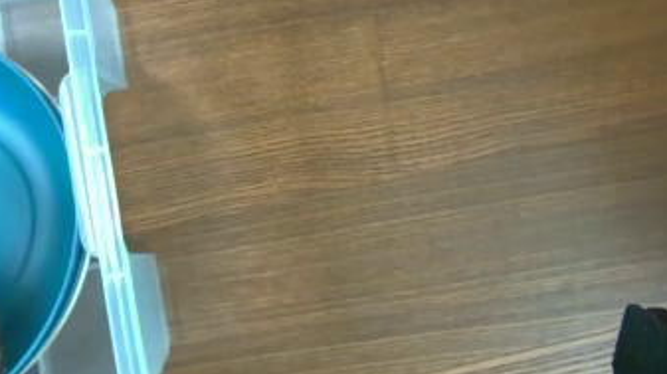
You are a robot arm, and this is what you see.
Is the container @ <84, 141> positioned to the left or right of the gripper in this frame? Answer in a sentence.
In the photo, the container @ <84, 141> is found to the left of the gripper.
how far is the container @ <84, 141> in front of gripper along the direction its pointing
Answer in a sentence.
In the pointing direction, the distance still to close between the jaws and the container @ <84, 141> is 15.9 cm.
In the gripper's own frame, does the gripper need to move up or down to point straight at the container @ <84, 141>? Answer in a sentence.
For pointing at the container @ <84, 141>, the required vertical shift in the gripper's frame is down.
